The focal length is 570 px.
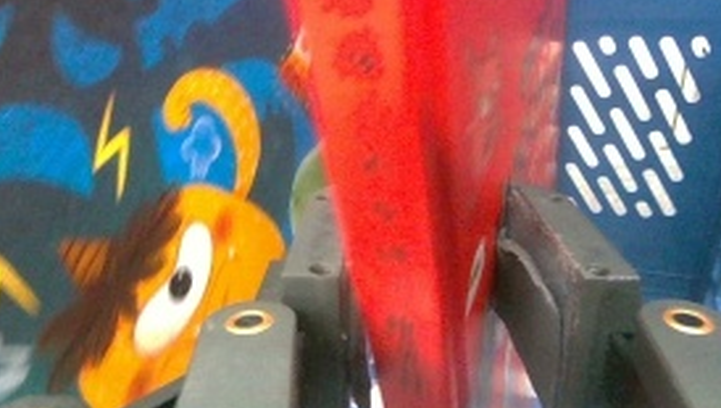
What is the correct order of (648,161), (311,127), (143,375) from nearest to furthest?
(143,375)
(311,127)
(648,161)

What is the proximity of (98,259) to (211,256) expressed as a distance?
0.04 meters

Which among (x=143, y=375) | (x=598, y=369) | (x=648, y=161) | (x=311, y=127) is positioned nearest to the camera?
(x=598, y=369)

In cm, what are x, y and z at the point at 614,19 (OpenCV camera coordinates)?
(9.6, -6.9, 21.0)

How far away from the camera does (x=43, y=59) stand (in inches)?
4.38

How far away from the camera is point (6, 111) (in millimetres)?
106

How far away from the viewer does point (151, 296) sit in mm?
144

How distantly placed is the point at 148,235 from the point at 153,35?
1.88 inches

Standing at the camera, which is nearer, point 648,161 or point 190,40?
point 190,40

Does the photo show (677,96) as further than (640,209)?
No

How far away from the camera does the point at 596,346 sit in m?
0.07

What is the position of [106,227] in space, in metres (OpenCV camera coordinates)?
(-0.056, 0.005, 0.129)

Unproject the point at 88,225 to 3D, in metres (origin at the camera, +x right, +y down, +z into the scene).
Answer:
(-0.058, 0.004, 0.125)

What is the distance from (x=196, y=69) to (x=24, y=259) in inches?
2.44

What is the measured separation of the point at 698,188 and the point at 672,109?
0.04 meters

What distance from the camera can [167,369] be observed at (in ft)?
0.50

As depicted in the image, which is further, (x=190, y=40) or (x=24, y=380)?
(x=190, y=40)

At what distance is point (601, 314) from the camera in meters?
0.07

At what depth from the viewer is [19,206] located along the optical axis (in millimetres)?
111

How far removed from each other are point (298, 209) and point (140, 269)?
0.07 meters

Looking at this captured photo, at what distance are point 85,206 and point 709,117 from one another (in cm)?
22.1

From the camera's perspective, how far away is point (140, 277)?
0.459 feet

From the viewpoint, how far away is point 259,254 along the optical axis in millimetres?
184
